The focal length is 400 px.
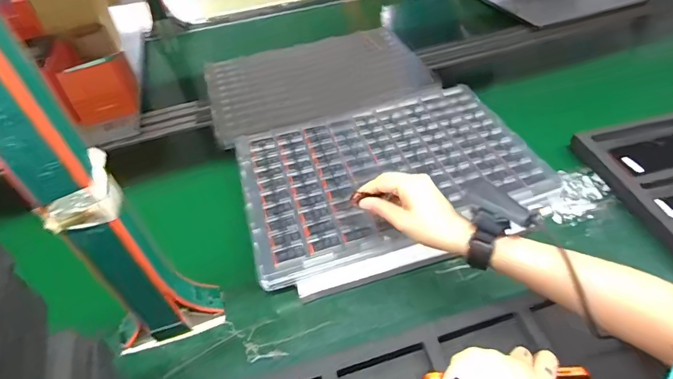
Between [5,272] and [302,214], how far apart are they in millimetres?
347

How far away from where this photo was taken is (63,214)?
1.179 ft

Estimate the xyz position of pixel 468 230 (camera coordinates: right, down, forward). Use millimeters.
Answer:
(146, 45, 438)

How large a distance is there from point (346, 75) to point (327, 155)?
310 millimetres

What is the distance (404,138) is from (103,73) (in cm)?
58.9

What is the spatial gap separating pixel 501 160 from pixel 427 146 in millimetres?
121

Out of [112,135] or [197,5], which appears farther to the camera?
[197,5]

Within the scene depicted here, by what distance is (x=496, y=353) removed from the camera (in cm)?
35.9

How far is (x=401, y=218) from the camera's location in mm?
460

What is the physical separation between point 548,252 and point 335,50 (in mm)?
685

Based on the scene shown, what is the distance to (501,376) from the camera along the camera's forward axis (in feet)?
1.12

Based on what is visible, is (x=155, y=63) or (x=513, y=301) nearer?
(x=513, y=301)

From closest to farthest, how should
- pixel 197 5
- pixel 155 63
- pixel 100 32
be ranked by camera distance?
pixel 100 32 < pixel 155 63 < pixel 197 5

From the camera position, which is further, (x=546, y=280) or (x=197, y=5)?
(x=197, y=5)

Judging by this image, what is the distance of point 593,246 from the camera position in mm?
561

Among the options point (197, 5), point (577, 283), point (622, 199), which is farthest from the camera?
point (197, 5)

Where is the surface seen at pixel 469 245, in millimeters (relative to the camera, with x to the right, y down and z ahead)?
(141, 59, 421)

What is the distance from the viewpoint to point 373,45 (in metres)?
0.90

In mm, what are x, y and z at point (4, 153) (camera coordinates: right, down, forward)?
(-238, -27, 312)

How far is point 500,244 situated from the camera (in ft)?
1.34

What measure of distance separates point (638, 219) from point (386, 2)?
1.25m

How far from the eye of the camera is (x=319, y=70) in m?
0.91

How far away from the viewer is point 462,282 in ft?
1.72
